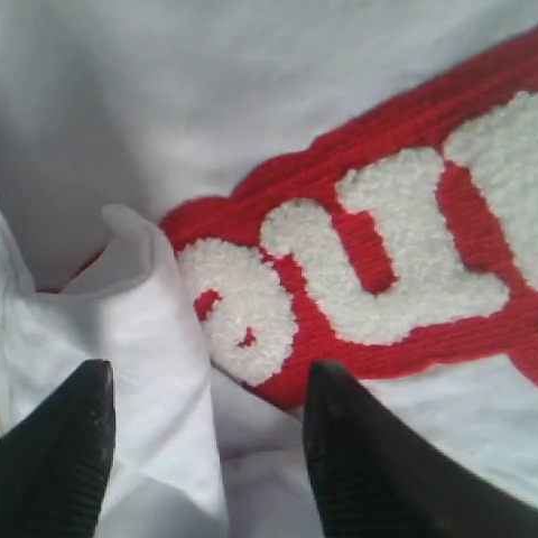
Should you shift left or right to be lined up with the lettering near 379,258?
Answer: right
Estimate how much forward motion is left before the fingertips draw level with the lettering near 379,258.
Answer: 35 millimetres
